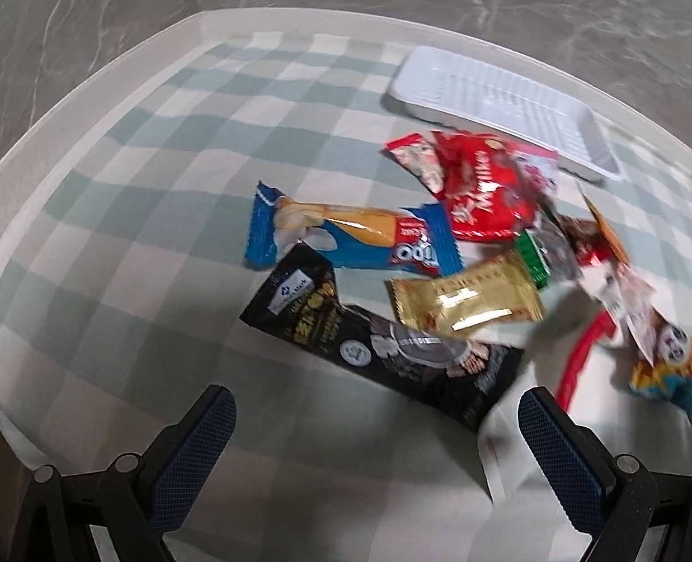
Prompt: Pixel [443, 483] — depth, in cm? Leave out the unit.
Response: 14.4

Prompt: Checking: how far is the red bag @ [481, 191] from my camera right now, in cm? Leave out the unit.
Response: 22.8

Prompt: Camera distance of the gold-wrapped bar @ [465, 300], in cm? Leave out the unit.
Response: 19.5

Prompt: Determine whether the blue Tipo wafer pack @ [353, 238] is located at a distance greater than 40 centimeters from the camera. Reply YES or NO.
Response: NO

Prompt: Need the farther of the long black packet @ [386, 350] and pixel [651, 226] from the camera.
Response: pixel [651, 226]

